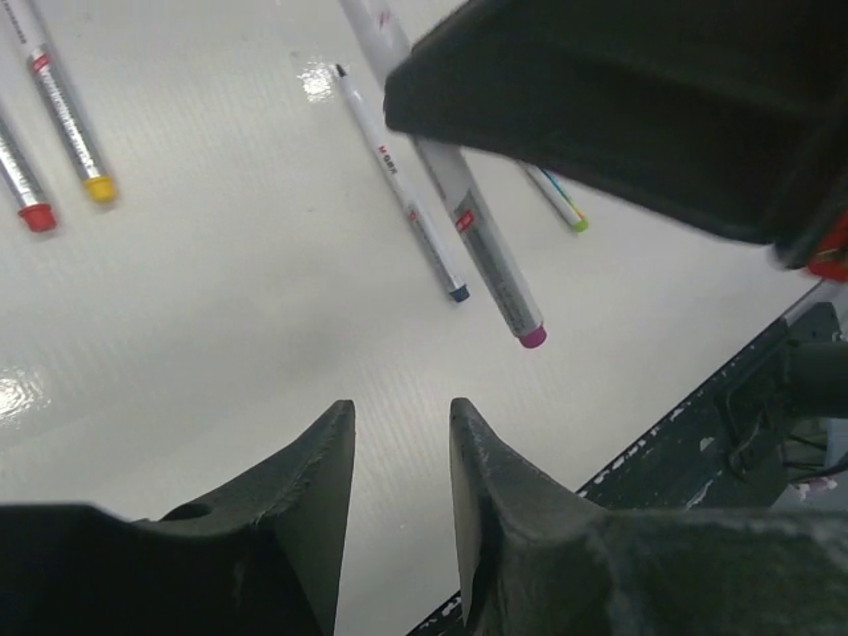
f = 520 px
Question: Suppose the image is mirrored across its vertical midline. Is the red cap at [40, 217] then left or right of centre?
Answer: right

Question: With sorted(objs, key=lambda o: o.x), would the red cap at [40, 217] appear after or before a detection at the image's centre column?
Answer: before

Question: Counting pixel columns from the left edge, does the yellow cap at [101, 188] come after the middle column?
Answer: no

